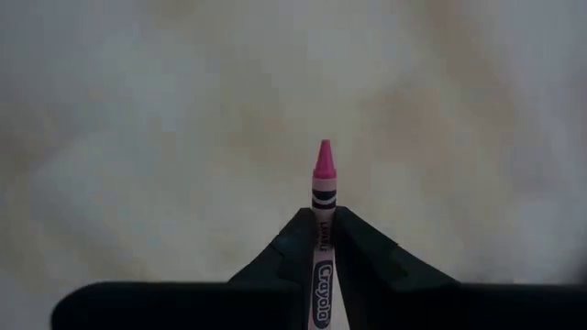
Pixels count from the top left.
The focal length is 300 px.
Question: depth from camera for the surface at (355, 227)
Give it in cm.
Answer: 8.5 centimeters.

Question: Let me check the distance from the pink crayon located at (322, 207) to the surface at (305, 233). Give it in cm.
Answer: 2.1 centimeters.

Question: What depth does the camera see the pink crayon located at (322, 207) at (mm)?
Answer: 99 millimeters.

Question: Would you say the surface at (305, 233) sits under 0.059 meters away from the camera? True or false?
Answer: False.

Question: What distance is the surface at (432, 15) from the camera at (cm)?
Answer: 20.9 centimeters.

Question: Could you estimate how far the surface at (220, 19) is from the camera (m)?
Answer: 0.176 meters.

